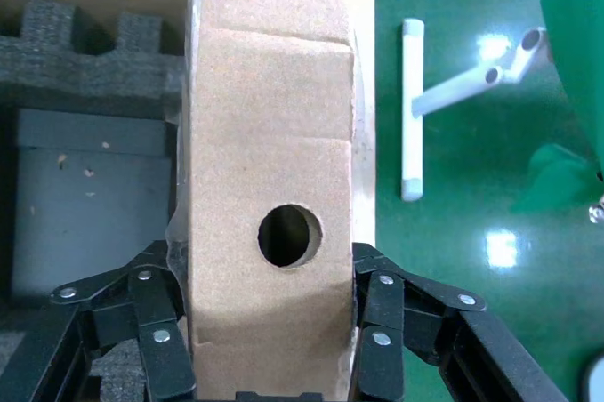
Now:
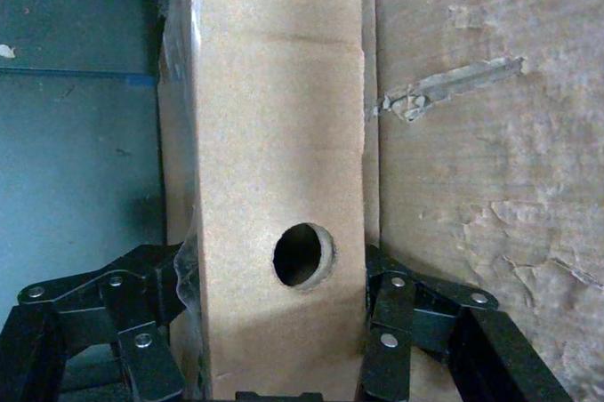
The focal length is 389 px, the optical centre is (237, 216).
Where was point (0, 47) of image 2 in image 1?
[103, 143]
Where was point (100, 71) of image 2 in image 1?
[145, 154]
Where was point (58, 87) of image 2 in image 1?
[125, 160]
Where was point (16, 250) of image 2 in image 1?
[95, 234]
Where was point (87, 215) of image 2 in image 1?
[130, 221]
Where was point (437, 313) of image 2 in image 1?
on the gripper
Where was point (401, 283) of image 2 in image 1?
on the gripper
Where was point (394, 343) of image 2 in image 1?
on the gripper
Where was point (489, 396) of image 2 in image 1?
on the gripper
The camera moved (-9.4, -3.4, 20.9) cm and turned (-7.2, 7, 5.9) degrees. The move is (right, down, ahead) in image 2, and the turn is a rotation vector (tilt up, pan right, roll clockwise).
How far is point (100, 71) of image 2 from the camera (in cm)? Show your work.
Same point in image 1: (145, 154)
Lens distortion: small
Without the rotation = (145, 154) rotated by (7.2, -7, -5.9) degrees = (81, 112)
Shift in y = 112 - 71 = 41 px
Pixels from centre = 112 - 216 = -104 px
Depth = (focal length × move down - pixels from centre × move ahead) / shift = (389 × (-3.4) - (-104) × 20.9) / 41 = (-1322.6 - (-2173.6)) / 41 = 851 / 41 = 20.8 cm
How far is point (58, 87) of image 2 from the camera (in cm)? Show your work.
Same point in image 1: (125, 160)
Lens distortion: small
Without the rotation = (125, 160) rotated by (7.2, -7, -5.9) degrees = (59, 121)
Shift in y = 121 - 87 = 34 px
Pixels from centre = 121 - 216 = -95 px
Depth = (focal length × move down - pixels from centre × move ahead) / shift = (389 × (-3.4) - (-95) × 20.9) / 34 = (-1322.6 - (-1985.5)) / 34 = 662.9 / 34 = 19.5 cm
